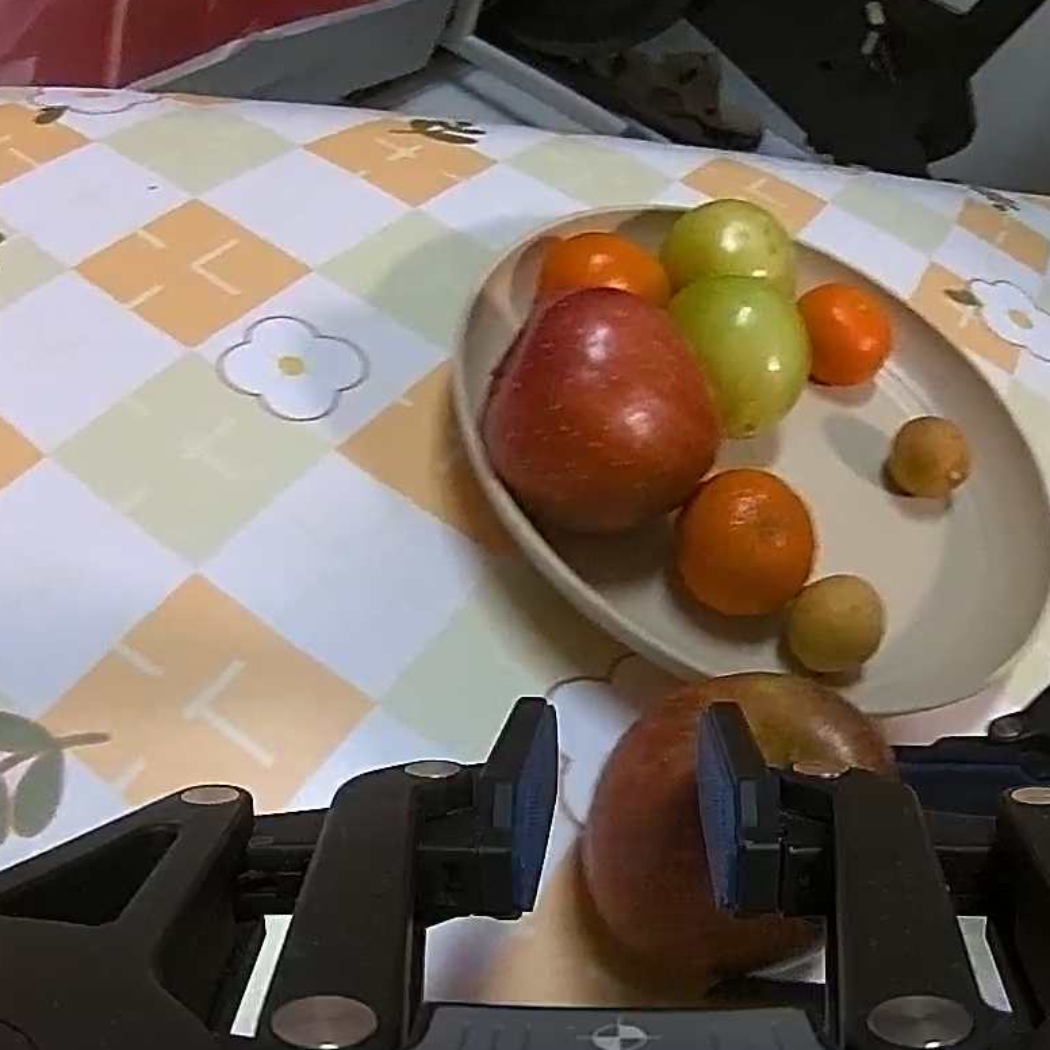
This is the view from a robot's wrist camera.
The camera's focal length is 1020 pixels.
(1) Is the green fruit located at 743,330 neither right of the centre nor in the exact middle of the photo?
Solution: no
(2) Is the green fruit located at 743,330 closer to the image's left edge than to its right edge?
Solution: no
